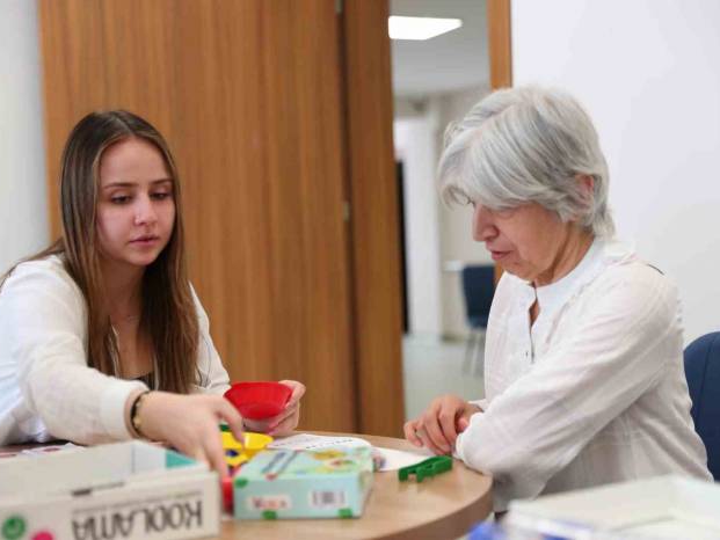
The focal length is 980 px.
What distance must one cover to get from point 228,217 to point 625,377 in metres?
2.33

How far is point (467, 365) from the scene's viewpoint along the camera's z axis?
28.1ft

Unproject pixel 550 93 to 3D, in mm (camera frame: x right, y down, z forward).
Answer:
(312, -290, 1603)

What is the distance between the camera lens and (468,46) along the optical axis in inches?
327

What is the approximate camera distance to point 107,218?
76.5 inches

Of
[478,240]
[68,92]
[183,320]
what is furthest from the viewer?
[68,92]

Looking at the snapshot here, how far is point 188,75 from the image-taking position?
3.52 m

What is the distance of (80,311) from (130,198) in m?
0.26

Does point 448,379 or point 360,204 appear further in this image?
point 448,379

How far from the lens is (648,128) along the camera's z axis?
8.38ft

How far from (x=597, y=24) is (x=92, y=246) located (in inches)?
60.3

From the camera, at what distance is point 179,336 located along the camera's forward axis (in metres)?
2.10

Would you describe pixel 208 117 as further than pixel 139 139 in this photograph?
Yes

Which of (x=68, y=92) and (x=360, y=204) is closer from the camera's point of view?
(x=68, y=92)

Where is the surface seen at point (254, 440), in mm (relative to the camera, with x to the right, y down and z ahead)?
(-173, 281, 1598)

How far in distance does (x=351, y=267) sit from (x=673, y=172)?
185cm

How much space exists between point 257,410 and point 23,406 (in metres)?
0.45

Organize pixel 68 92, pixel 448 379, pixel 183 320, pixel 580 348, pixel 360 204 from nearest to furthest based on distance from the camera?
pixel 580 348
pixel 183 320
pixel 68 92
pixel 360 204
pixel 448 379

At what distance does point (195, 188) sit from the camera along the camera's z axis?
3531mm

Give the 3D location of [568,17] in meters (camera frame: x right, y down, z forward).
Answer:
(0.59, -0.71, 2.76)

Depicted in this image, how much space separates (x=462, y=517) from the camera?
1.28 m

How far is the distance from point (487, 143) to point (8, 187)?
85.2 inches

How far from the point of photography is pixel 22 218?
327cm
